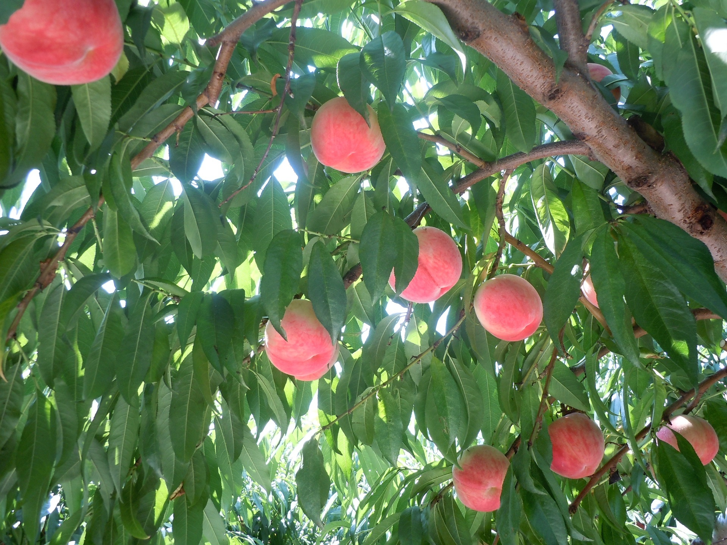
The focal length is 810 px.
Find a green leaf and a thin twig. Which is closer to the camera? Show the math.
Green leaf: at (659, 307), depth ~ 60.5 cm
Thin twig: at (501, 166), depth ~ 71.9 cm
Comparison: 60.5 < 71.9
Closer: green leaf
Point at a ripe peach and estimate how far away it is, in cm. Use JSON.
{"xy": [301, 343], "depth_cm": 77.5}
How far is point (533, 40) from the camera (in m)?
0.642
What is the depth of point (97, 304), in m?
0.798
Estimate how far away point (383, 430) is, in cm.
84.6
